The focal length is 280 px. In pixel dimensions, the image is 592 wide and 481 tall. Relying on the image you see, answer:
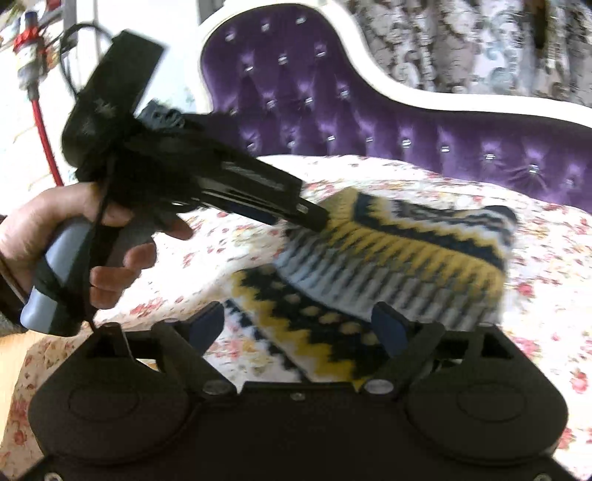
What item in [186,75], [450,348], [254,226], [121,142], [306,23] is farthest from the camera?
[186,75]

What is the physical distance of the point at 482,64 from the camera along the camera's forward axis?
36.1cm

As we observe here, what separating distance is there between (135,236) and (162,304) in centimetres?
19.8

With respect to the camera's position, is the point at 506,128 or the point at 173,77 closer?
the point at 506,128

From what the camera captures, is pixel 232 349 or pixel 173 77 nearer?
pixel 232 349

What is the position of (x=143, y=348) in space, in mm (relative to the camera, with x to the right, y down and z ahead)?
(-51, 34, 76)

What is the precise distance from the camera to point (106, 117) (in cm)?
10.0

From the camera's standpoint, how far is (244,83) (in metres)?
0.621

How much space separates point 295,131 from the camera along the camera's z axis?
662 mm

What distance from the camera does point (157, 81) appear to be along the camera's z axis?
0.652 meters

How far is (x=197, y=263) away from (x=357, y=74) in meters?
0.544

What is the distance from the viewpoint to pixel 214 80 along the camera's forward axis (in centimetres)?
61.9

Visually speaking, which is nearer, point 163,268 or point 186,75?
point 163,268

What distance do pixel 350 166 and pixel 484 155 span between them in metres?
0.268

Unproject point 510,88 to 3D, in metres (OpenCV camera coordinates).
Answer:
(0.400, -0.295, 0.349)

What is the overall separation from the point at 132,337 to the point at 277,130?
0.673m

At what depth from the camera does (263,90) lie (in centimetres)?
62.6

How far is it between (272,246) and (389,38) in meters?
0.534

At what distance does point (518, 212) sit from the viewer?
1.068ft

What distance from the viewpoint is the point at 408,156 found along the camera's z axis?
21.42 inches

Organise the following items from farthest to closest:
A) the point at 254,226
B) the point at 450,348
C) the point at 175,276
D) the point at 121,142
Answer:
the point at 254,226, the point at 175,276, the point at 121,142, the point at 450,348

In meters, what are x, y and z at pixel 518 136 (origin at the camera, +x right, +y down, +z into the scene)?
(0.401, -0.196, 0.359)

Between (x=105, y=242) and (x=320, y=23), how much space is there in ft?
2.292
